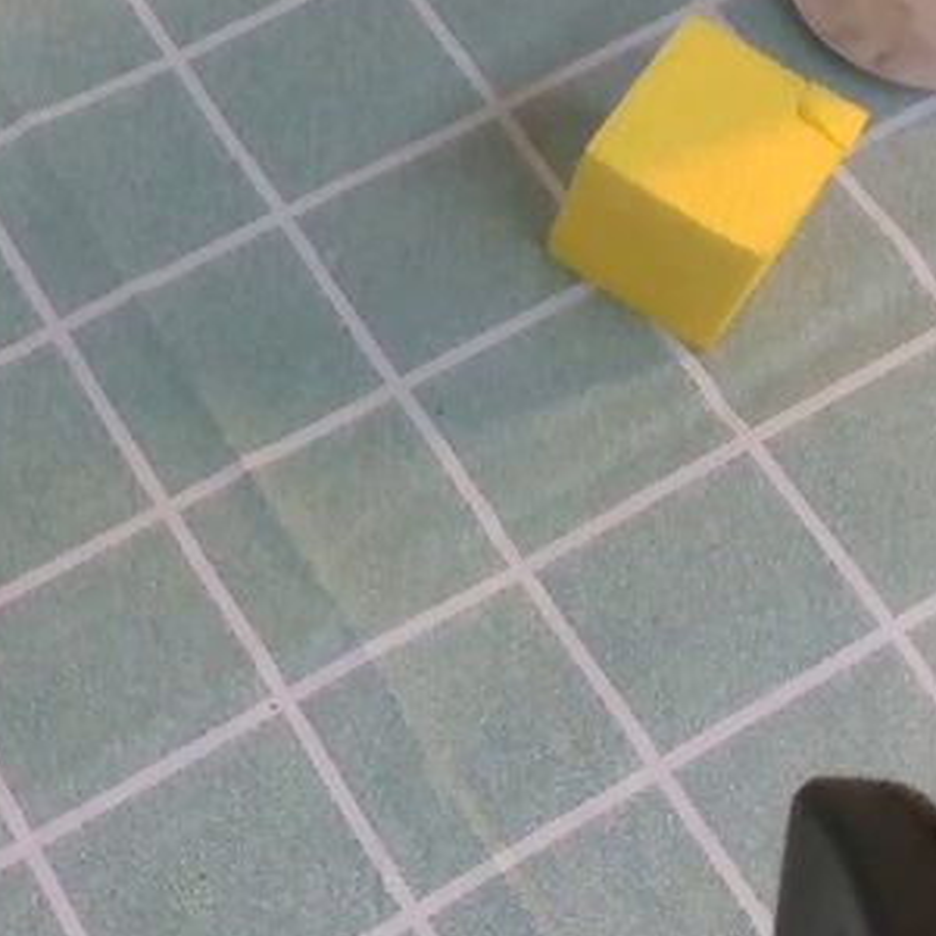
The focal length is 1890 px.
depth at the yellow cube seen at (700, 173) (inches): 12
